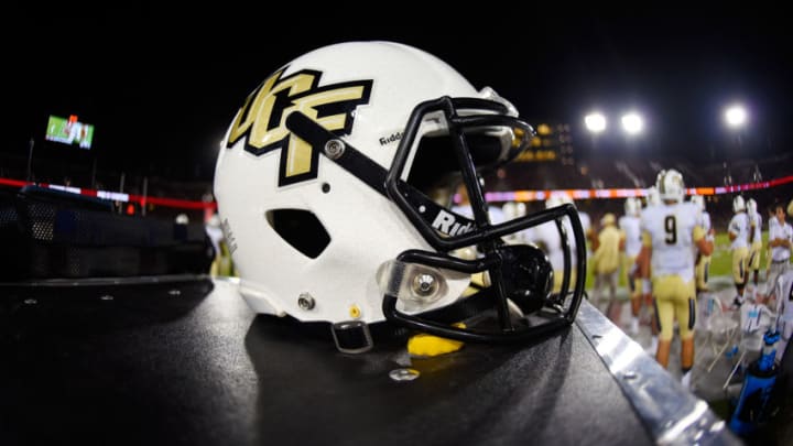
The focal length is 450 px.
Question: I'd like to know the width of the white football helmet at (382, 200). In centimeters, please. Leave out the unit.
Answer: 23.7

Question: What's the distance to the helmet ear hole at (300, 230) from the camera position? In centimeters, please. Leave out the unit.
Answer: 41.1

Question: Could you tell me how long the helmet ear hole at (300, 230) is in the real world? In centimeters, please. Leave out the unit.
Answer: 6.3

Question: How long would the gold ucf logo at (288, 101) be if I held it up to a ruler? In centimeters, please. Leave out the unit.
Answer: 13.5

